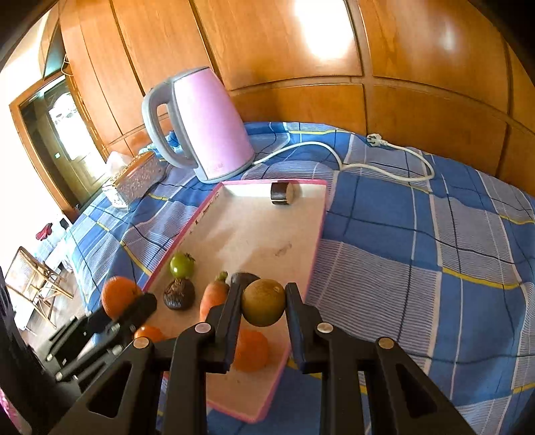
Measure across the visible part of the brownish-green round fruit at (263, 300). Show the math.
Real size ~ 2.7 cm
Opposite edges: (263, 278), (263, 327)
Apparent size = 327 - 278 = 49 px
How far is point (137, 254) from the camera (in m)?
0.323
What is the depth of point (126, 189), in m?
0.438
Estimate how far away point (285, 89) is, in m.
0.404
